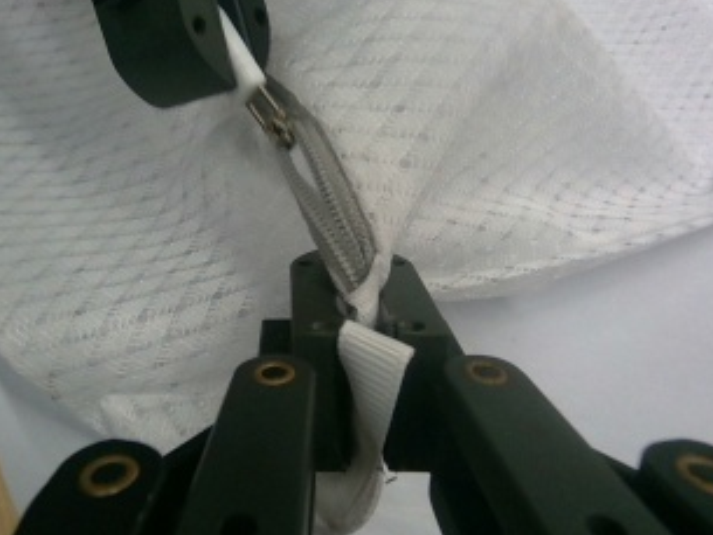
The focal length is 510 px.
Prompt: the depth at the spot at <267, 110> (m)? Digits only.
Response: 0.093

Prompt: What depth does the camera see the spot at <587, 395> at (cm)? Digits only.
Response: 15.2

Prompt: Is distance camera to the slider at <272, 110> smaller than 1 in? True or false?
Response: False.

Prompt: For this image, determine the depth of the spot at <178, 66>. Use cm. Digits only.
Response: 9.4

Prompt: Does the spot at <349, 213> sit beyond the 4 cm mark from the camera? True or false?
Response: True.

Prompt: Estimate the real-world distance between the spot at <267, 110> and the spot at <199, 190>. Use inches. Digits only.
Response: 2.2

